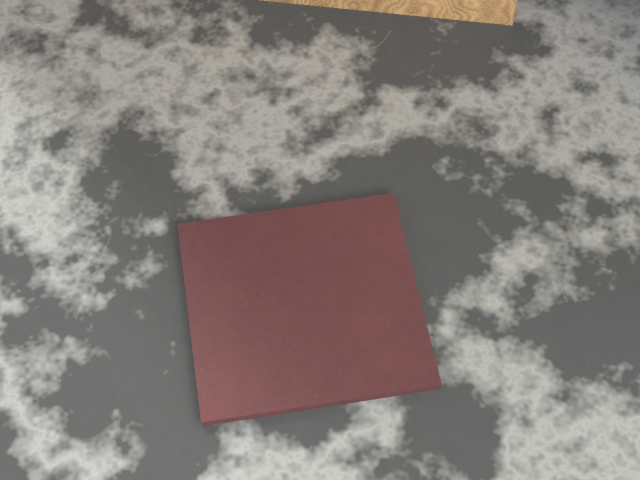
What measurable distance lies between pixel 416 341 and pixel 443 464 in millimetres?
41

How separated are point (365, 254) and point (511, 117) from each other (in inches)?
3.22

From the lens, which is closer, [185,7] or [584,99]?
[584,99]

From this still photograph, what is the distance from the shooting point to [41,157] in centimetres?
42.1

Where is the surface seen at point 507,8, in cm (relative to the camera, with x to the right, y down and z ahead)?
(7.1, -8.8, 44.7)

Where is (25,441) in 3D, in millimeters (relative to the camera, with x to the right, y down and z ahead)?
(-90, 61, 359)

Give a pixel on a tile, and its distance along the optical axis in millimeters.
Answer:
[303, 309], 380 millimeters

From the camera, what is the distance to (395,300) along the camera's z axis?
382 millimetres

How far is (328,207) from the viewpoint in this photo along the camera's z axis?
40.3 cm

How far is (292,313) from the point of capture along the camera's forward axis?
38.0 cm

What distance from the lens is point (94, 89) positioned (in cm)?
43.8

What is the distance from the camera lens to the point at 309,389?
364 mm

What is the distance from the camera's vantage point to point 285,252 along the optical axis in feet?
1.289

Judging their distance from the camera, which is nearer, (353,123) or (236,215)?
(236,215)

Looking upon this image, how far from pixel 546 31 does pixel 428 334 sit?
14.4cm

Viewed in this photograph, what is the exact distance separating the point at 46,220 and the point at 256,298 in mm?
81

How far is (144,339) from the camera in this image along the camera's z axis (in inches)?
14.89

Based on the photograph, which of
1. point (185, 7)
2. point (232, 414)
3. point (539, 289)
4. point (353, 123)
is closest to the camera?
point (232, 414)
